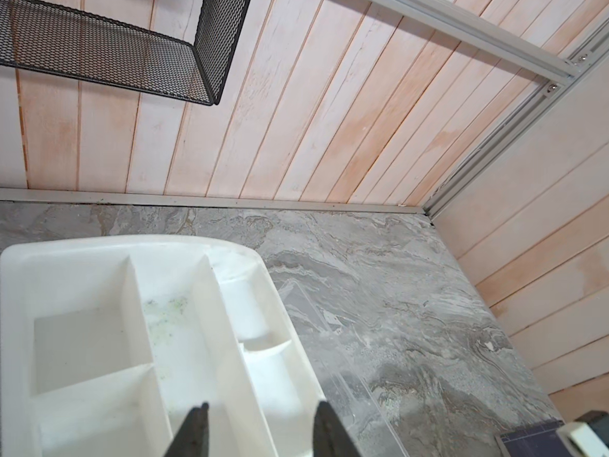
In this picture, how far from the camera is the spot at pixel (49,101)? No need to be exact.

From the lens, the spot at pixel (49,101) is about 40 cm away.

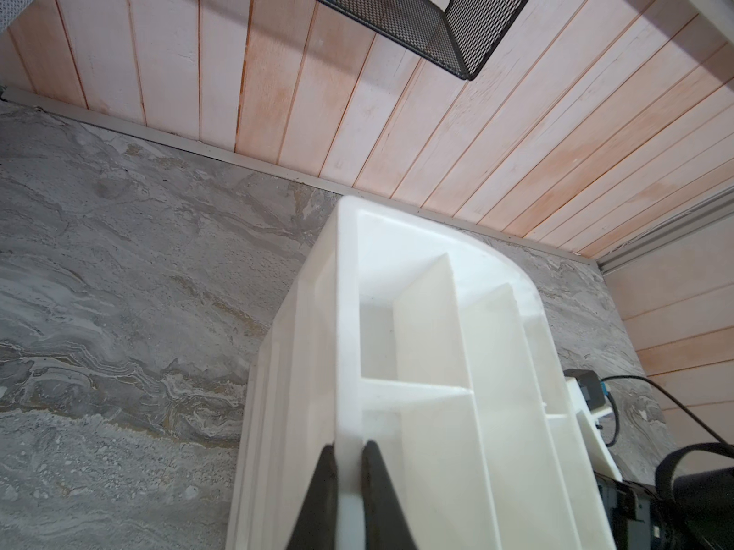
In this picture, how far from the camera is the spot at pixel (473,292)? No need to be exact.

From the lens, the spot at pixel (473,292) is about 21 cm away.

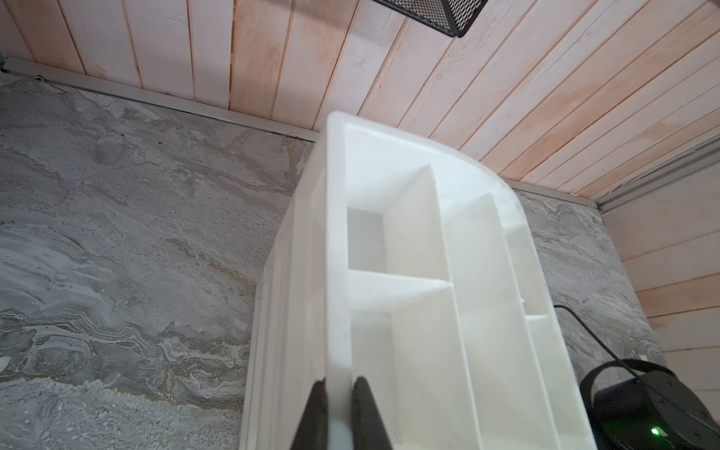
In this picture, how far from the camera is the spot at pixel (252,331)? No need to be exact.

From the lens, the spot at pixel (252,331) is about 32 cm away.

